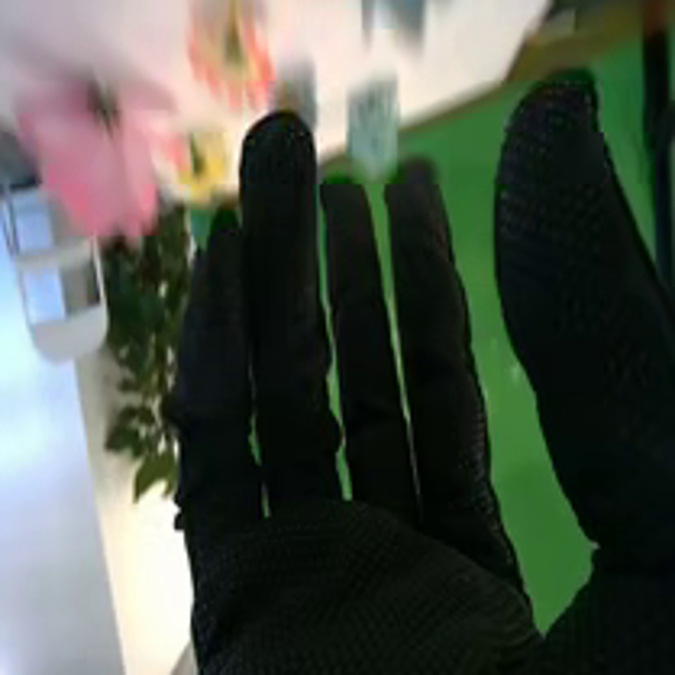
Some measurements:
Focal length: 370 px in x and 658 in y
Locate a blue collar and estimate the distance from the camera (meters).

No blue collar in view, so I can't say.

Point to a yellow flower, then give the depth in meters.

(198, 166), 0.27 m

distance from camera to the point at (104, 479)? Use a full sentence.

From the lens, the point at (104, 479) is about 2.51 m away.

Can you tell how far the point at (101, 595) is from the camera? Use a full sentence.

From the viewpoint of this photo, the point at (101, 595) is 2.50 m away.

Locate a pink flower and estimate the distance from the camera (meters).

(88, 153), 0.17 m

